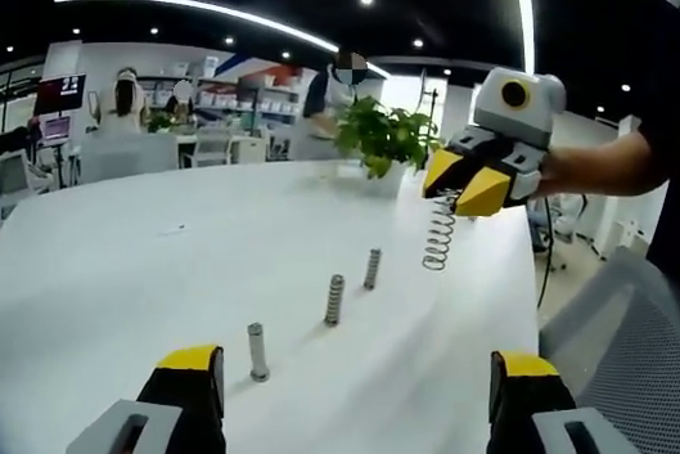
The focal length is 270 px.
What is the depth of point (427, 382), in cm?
21.3
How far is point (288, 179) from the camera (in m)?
0.94
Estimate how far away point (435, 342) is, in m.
0.27
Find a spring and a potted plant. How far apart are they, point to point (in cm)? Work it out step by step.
Spring: at (336, 287), depth ≈ 26.0 cm
Potted plant: at (392, 139), depth ≈ 84.9 cm
Gap in the image plane ≈ 36.3 cm
Depth gap = 84.9 − 26.0 = 58.9 cm
Straight-line distance = √(gap in the image plane² + depth gap²) = √(36.3² + 58.9²) = 69.2 cm
